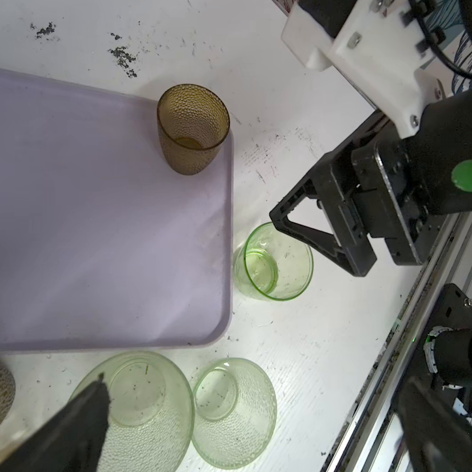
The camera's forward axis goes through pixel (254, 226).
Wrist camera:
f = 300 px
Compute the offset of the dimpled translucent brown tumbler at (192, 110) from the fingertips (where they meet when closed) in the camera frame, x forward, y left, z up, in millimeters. (251, 71, 171)
